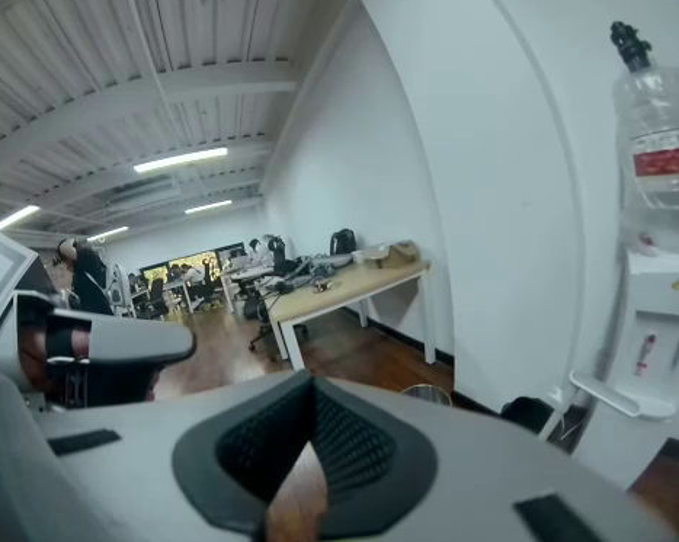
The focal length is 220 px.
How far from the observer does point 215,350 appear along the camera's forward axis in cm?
235.6

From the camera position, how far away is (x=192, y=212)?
4325 millimetres

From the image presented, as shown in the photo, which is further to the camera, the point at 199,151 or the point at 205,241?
the point at 205,241

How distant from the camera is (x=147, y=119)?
1.76 meters

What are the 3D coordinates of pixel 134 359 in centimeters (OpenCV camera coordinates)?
(-12.8, 6.0, 9.8)

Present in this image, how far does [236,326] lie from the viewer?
312.0 centimetres

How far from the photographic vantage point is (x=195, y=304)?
4.42 meters

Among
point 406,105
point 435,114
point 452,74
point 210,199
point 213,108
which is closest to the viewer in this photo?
point 452,74

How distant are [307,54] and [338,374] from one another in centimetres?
294.5

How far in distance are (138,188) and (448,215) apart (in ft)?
17.10

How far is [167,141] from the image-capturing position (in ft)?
7.96

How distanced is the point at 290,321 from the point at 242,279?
199.7cm

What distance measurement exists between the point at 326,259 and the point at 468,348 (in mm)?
1102

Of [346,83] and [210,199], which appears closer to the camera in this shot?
[346,83]

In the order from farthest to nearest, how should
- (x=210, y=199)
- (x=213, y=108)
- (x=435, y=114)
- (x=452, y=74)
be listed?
(x=210, y=199)
(x=213, y=108)
(x=435, y=114)
(x=452, y=74)

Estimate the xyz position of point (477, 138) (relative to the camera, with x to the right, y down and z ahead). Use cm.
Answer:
(51.8, -46.7, 66.3)

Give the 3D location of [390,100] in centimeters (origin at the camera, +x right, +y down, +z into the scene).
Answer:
(36.2, -108.4, 117.8)

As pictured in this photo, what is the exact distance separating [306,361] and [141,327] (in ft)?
6.39

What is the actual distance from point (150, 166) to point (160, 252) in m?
2.99

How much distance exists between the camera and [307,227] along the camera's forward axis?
10.604 feet

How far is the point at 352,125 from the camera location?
159.6cm

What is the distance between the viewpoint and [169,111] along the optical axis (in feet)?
4.75
